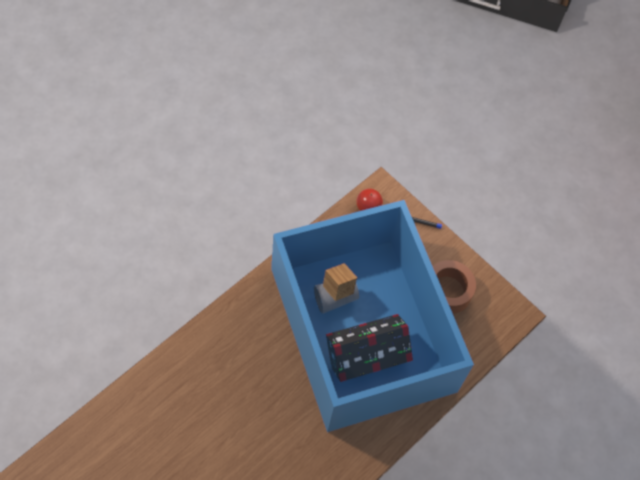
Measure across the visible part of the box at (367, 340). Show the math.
Real span ≈ 10.4 cm
Edges: (363, 323), (376, 370)
Span in pixels = sqrt((376 - 363)^2 + (370 - 323)^2) = 49 px
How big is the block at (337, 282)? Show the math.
Real span ≈ 7.1 cm
Edges: (325, 288), (354, 276)
Span in pixels = sqrt((354 - 325)^2 + (288 - 276)^2) = 31 px
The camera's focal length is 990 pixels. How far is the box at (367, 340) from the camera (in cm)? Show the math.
Distance from the camera = focal length * real span / span in pixels = 990 * 10.4 / 49 = 210.1 cm
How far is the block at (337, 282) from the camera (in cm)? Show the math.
Distance from the camera = focal length * real span / span in pixels = 990 * 7.1 / 31 = 226.7 cm
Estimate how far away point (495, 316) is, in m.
2.250
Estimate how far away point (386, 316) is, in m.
2.228
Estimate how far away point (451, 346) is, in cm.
207.5
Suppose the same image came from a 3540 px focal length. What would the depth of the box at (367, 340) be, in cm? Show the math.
Distance from the camera = focal length * real span / span in pixels = 3540 * 10.4 / 49 = 751.3 cm
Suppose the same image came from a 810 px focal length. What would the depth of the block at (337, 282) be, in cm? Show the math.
Distance from the camera = focal length * real span / span in pixels = 810 * 7.1 / 31 = 185.5 cm
